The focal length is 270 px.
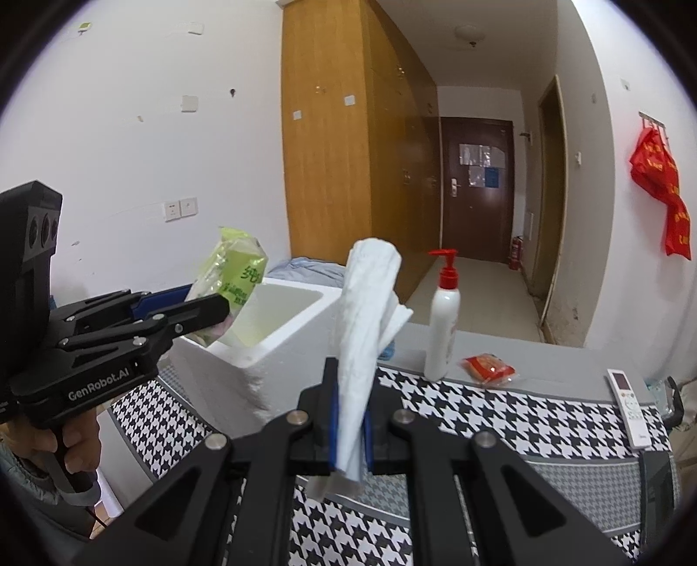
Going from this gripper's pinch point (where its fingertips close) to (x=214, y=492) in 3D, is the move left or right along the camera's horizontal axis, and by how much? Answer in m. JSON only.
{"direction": "left", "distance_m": 0.034}

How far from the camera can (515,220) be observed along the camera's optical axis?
3039mm

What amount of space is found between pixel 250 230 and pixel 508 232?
10.880ft

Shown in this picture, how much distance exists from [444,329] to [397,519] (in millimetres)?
250

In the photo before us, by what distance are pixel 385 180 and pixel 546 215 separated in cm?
173.9

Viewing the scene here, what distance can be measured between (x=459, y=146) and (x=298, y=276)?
3.05 meters

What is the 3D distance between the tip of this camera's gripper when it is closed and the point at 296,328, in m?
0.12

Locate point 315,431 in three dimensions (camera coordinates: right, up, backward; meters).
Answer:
(-0.010, -0.041, -0.073)

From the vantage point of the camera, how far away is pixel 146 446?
250 millimetres

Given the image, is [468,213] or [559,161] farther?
[468,213]

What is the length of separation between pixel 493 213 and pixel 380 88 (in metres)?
2.62

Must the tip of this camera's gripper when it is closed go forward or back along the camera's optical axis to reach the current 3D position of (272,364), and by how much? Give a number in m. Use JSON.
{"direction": "forward", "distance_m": 0.083}

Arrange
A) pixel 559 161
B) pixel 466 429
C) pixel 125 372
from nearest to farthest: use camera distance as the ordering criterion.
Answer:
pixel 125 372 < pixel 466 429 < pixel 559 161

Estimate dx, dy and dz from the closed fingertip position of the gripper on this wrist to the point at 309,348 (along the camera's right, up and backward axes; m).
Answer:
(-0.040, -0.016, -0.132)

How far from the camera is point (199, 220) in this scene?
109.6 centimetres

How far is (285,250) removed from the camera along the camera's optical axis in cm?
170.7

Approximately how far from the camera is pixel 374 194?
1.40 metres

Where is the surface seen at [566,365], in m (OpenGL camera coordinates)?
(0.404, -0.129, -0.359)

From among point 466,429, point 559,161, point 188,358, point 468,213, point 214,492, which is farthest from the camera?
point 468,213

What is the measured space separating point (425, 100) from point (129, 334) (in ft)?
10.43

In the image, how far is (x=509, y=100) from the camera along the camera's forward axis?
7.774 feet

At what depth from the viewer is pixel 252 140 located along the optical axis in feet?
4.11

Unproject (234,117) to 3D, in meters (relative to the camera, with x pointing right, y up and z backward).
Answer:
(-0.610, 0.953, -1.092)

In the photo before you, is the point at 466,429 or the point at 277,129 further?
the point at 277,129

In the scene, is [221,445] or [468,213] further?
[468,213]

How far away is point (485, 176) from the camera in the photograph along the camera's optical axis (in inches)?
118.93

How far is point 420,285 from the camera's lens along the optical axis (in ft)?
8.86
